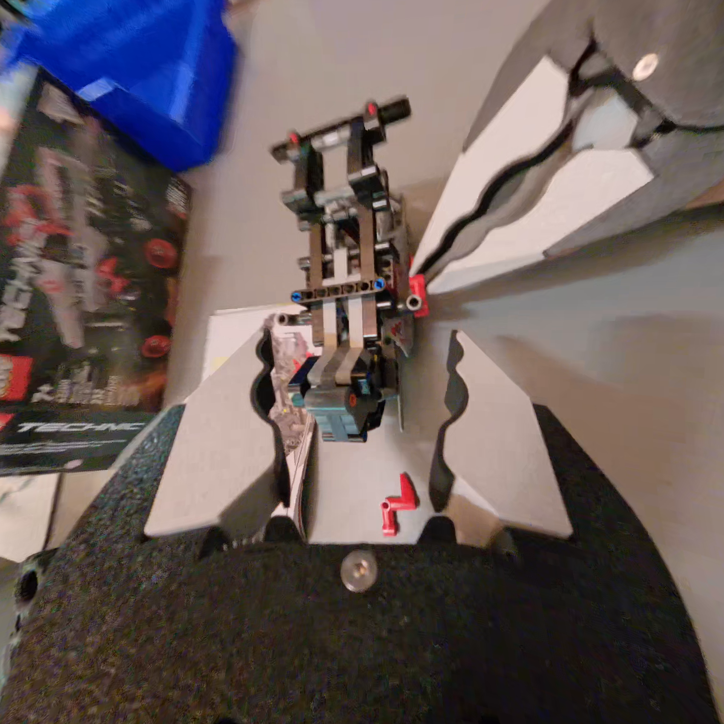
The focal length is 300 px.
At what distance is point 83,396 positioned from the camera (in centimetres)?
24.6

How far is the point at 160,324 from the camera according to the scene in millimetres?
310

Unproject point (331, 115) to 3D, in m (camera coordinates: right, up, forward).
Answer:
(-0.030, 0.242, 0.299)

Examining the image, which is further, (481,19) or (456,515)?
(481,19)

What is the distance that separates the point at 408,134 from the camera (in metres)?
0.261

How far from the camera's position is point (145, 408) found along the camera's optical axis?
29.1 centimetres

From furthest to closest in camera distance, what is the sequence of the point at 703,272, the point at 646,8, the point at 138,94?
the point at 138,94 → the point at 703,272 → the point at 646,8

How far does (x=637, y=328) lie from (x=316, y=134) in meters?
0.216

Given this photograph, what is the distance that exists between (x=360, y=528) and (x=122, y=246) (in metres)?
0.319

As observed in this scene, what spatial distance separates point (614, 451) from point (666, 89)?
0.162 m

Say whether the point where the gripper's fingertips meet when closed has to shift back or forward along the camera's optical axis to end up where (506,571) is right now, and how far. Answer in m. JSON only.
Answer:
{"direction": "back", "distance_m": 0.103}

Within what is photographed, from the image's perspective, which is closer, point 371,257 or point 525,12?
point 371,257

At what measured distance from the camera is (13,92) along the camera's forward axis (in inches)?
9.01

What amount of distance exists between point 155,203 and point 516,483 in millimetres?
396

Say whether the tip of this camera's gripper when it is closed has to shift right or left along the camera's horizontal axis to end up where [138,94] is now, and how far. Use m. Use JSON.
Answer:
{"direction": "left", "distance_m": 0.328}

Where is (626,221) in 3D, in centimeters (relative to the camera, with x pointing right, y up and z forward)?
(10.2, 5.4, 11.7)

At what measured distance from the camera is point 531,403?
9.0 cm

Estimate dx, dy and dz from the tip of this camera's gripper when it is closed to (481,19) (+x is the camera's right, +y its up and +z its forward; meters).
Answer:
(0.101, 0.274, 0.103)

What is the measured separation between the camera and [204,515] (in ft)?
0.202

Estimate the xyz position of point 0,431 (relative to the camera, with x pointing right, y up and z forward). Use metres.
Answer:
(-0.257, -0.050, 0.216)

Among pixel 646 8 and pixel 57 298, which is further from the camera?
pixel 57 298

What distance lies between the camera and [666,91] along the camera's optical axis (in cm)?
10.1

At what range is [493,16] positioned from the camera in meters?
0.252

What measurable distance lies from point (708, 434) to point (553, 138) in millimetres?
167

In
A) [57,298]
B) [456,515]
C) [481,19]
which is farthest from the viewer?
[481,19]

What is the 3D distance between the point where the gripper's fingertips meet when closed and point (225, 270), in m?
0.226

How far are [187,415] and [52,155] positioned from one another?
0.301 metres
